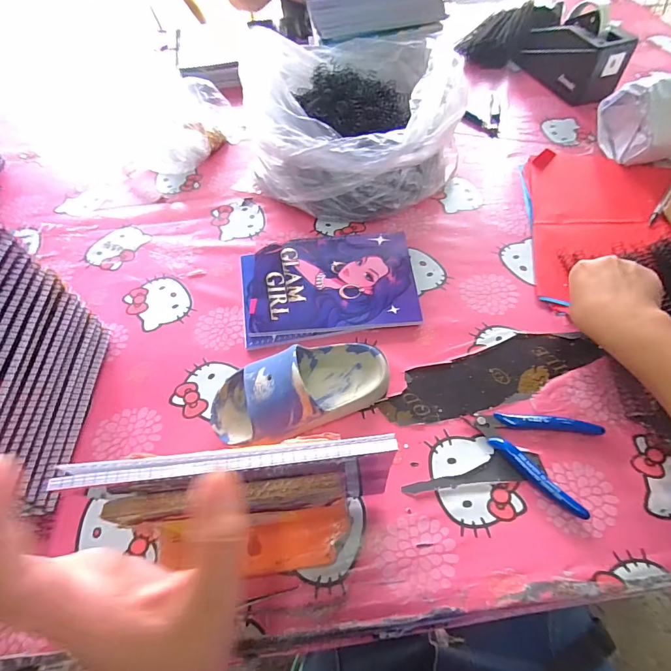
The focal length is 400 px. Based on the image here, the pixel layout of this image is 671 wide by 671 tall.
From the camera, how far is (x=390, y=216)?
55.5 centimetres

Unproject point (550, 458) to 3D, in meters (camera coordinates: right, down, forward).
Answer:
(0.199, 0.114, 0.365)

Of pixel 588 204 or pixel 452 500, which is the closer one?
pixel 452 500

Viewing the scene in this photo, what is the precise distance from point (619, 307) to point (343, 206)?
334 mm

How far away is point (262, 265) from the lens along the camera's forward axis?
0.506m

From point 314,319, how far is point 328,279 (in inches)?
2.38

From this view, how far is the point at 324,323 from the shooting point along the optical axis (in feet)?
1.480

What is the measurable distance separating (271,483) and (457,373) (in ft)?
0.793

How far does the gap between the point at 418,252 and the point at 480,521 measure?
1.054 ft

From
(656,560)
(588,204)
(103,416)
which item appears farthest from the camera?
(588,204)

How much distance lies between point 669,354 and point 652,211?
1.035 feet

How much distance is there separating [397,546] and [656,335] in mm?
274

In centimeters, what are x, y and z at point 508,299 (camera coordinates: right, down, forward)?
(20.5, -4.2, 46.8)

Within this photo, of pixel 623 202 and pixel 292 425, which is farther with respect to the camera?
pixel 623 202

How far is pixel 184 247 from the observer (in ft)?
1.790

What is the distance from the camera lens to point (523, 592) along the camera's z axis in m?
0.309

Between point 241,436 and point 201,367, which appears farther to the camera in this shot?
point 201,367

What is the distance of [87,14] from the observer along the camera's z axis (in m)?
1.470

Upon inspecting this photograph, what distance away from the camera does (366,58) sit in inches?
22.39

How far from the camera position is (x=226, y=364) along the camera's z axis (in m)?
0.441

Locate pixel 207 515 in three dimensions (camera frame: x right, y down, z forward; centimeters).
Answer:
(-5.3, 7.4, 16.3)

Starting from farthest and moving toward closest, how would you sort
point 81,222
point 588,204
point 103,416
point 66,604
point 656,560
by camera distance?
point 81,222
point 588,204
point 103,416
point 656,560
point 66,604

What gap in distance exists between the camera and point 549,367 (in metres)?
0.416
